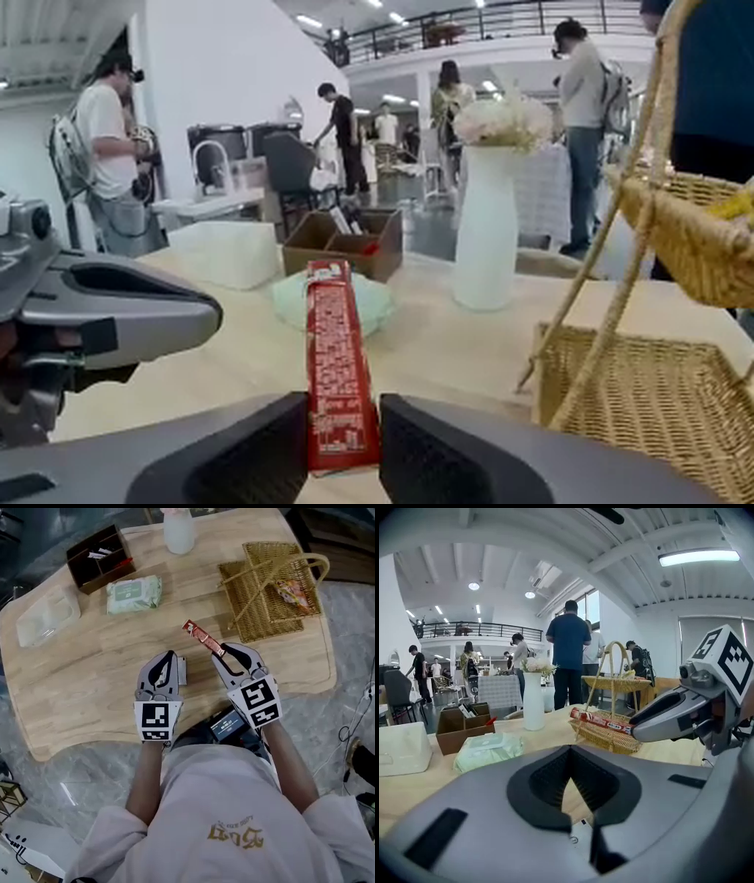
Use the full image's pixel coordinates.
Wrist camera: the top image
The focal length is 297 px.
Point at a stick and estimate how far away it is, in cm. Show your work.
Position in the image: (336, 372)
Opposite edges: (307, 368), (368, 365)
Size in the image = √((368 - 307)² + (368 - 365)²) = 61 px
Real size ≈ 2.5 cm
Distance = focal length · real size / size in the image = 297 · 2.5 / 61 = 12.2 cm
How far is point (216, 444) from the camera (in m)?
0.066
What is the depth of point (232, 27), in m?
2.529
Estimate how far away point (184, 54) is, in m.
2.049
